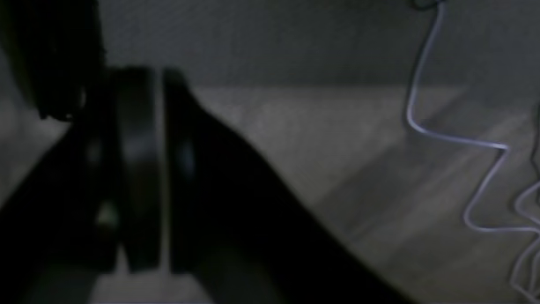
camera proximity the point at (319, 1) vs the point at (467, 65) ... the point at (319, 1)
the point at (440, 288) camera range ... 1.249 m
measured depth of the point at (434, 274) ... 1.204 m
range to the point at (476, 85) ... 0.867 m
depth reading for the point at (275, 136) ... 0.833 m
